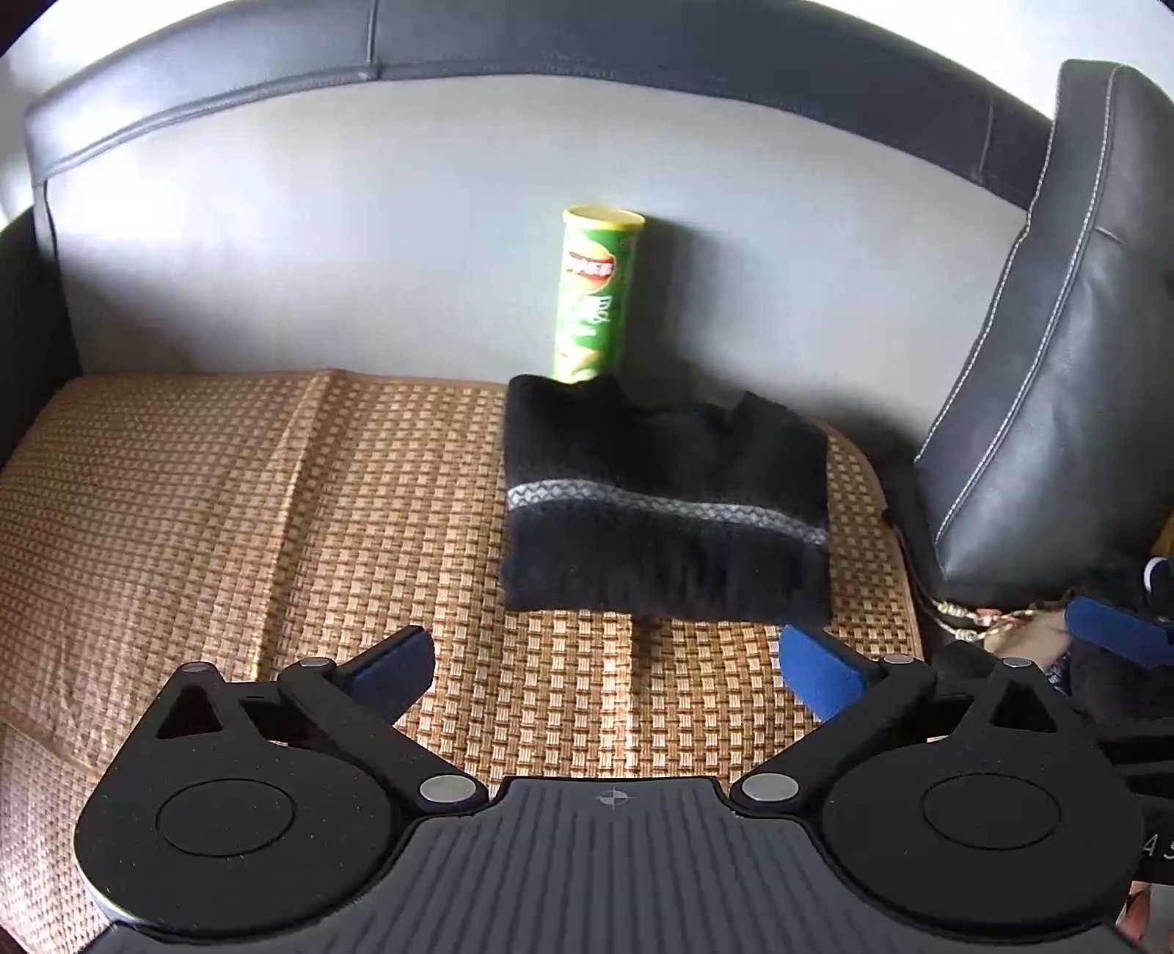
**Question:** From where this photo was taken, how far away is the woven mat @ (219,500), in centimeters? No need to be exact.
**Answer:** About 44cm

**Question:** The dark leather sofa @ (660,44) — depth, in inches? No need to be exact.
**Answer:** About 13in

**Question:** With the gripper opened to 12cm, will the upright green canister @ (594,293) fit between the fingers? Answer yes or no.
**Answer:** Yes

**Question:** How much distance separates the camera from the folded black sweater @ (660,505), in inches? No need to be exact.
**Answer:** About 18in

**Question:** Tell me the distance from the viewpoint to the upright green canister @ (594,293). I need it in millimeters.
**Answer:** About 474mm

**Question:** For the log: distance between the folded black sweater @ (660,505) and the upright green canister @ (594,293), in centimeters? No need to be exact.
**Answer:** About 20cm

